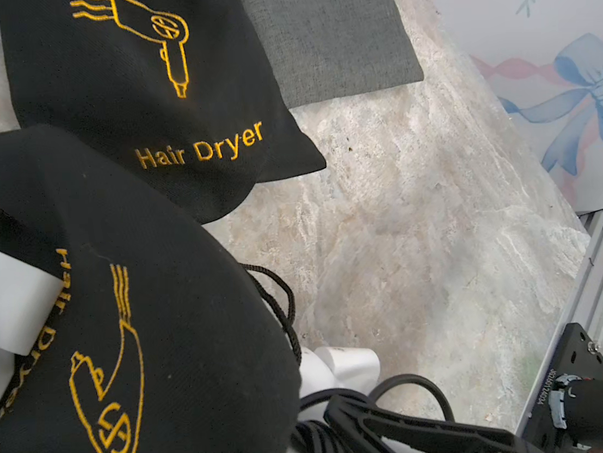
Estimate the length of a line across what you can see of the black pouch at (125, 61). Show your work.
Physical span ≈ 15.5 cm
Endpoints: (17, 117), (240, 3)
Span in pixels = √((240 − 17)² + (117 − 3)²) = 250 px
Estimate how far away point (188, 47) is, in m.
0.23
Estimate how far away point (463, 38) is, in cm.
53.4
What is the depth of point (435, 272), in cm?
37.5
